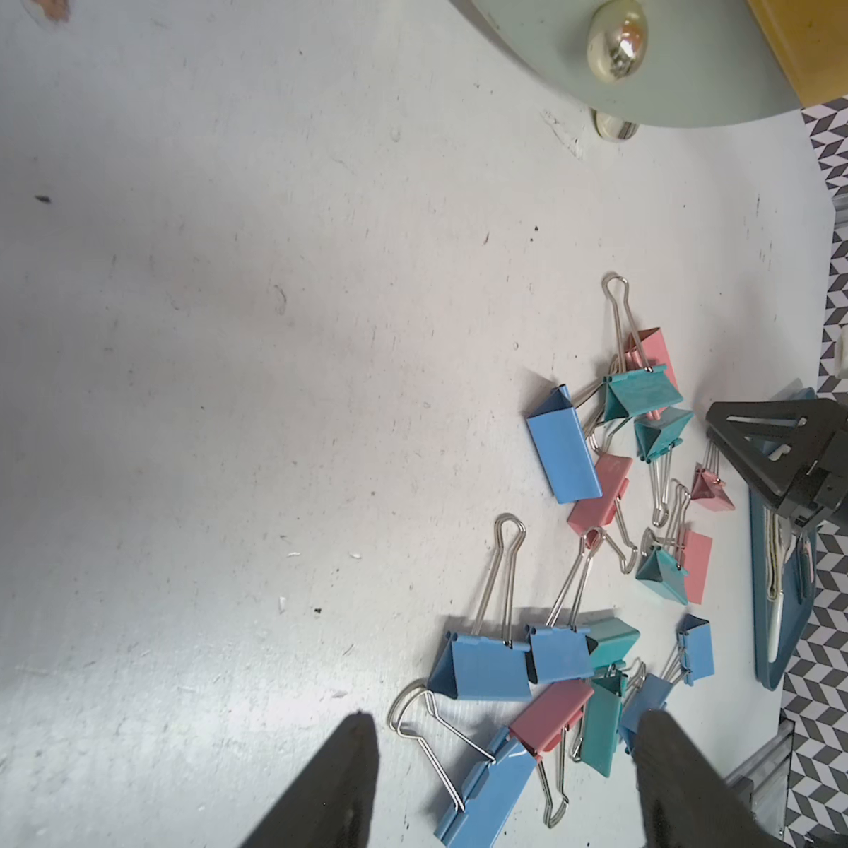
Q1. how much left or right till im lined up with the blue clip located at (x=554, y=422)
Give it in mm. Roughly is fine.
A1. Right: 37 mm.

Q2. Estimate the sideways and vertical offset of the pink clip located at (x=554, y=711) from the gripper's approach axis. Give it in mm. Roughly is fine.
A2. Right: 39 mm / down: 147 mm.

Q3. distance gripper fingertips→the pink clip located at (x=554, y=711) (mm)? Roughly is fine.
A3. 188 mm.

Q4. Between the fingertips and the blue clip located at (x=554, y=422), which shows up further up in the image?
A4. The blue clip located at (x=554, y=422).

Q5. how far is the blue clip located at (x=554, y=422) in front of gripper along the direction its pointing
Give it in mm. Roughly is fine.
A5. 156 mm.

